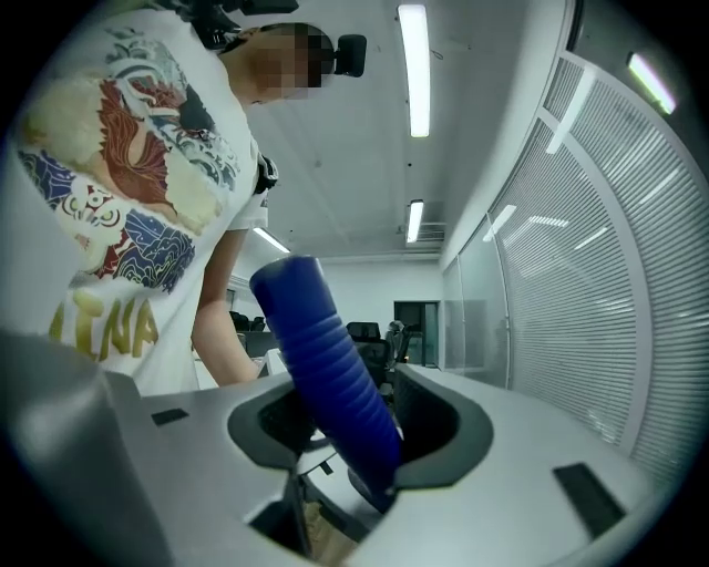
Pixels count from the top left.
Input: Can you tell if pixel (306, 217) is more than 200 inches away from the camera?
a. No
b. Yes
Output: a
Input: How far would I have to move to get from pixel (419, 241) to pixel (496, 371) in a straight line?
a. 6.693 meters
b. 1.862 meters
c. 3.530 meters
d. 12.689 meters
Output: c
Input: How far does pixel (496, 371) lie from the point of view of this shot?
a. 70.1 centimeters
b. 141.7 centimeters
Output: b
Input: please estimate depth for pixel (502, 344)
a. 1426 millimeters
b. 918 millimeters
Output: a
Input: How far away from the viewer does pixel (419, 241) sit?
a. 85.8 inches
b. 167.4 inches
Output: b
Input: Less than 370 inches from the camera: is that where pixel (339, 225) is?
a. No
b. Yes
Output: b
